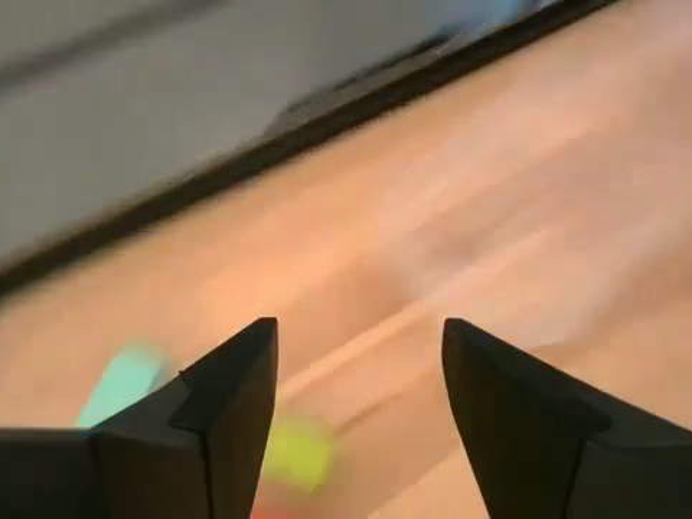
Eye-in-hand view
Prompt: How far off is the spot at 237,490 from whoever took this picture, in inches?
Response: Around 2.9 in.

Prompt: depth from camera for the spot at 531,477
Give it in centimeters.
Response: Depth: 6.8 cm.

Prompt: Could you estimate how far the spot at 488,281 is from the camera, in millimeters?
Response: Depth: 345 mm.

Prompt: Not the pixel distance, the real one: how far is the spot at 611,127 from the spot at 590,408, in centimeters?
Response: My estimate is 41.9 cm.

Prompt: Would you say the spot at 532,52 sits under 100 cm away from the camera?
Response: Yes.

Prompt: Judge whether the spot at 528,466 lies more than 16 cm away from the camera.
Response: No.

